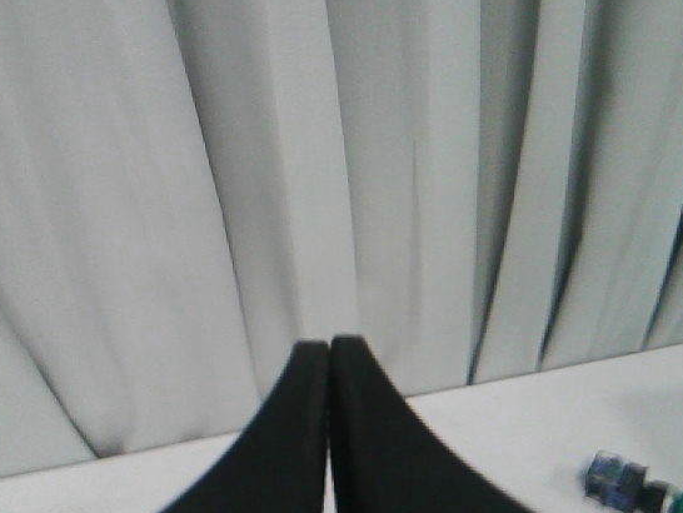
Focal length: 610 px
Prompt: I need to know: is the surface at (569, 48) over 0.2 m from the camera?
Response: yes

Prompt: I need to know: is the surface at (156, 412) over 0.3 m from the camera?
Response: yes

Prompt: I need to know: is the surface at (395, 446) over 0.18 m from the camera?
Response: no

Prompt: I need to know: is the surface at (661, 373) over 0.4 m from the camera?
Response: yes

Prompt: I need to know: is the surface at (618, 28) over 1 m from the camera?
Response: no

Prompt: I need to know: is the surface at (608, 489) over 0.4 m from the camera?
Response: yes

